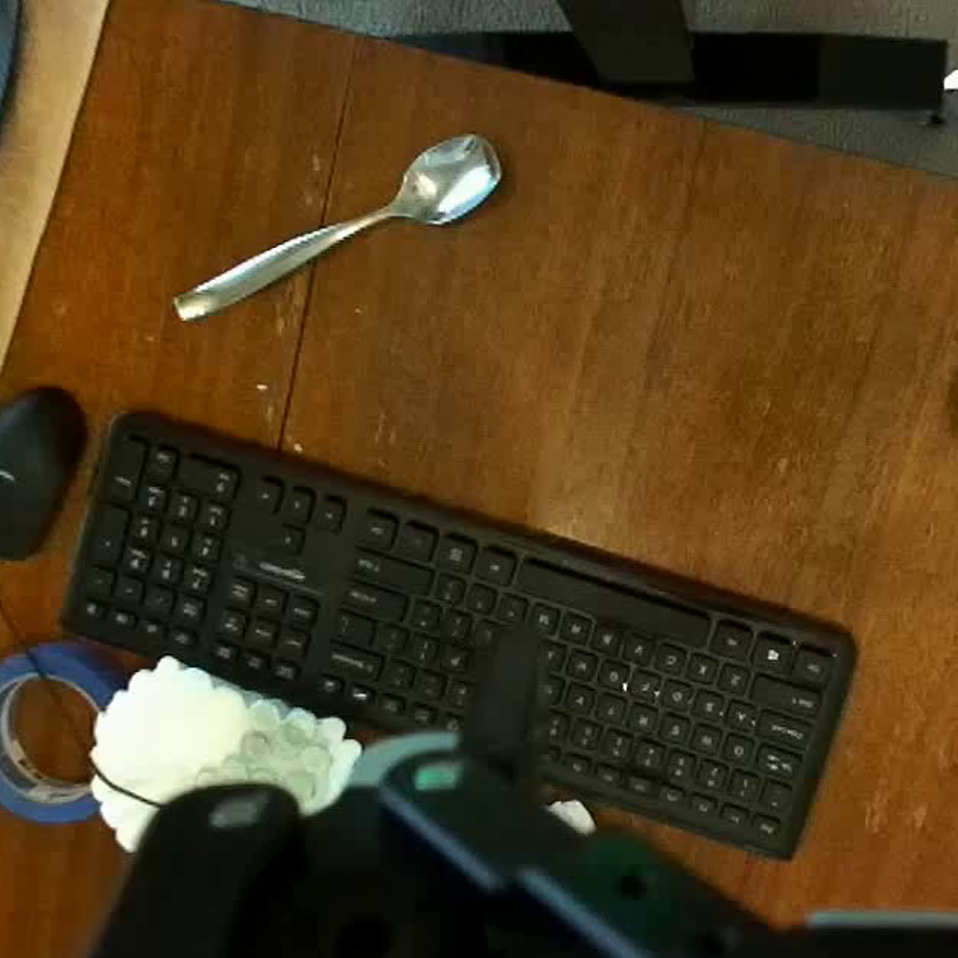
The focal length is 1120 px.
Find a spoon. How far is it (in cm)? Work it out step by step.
Location: (332, 228)
Edge pixels: (179, 316), (498, 156)
Size in the image = sqrt((498 - 179)**2 + (316 - 156)**2) = 357 px
Real size ~ 20.7 cm
Distance = focal length * real size / size in the image = 1120 * 20.7 / 357 = 64.9 cm
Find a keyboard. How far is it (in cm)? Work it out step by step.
Location: (446, 616)
Edge pixels: (85, 510), (830, 751)
Size in the image = sqrt((830 - 85)**2 + (751 - 510)**2) = 783 px
Real size ~ 45.3 cm
Distance = focal length * real size / size in the image = 1120 * 45.3 / 783 = 64.8 cm
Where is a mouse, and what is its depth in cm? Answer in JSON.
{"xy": [19, 472], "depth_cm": 64.2}
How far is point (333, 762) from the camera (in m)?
0.653
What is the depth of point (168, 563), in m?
0.651
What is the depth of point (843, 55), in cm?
117.2
